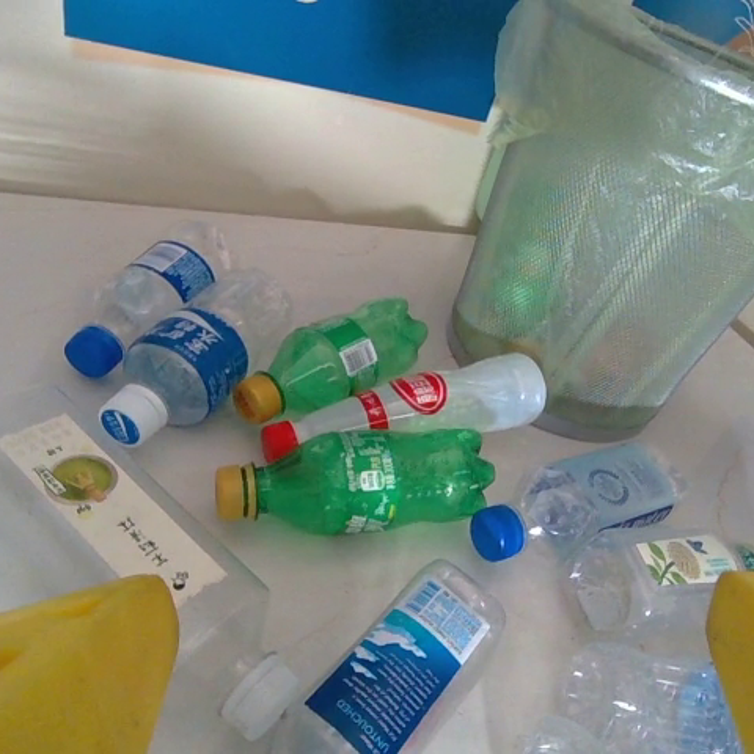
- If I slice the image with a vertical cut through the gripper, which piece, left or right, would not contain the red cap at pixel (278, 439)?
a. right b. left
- a. right
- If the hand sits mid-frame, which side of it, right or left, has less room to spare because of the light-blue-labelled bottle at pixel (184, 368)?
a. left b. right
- a. left
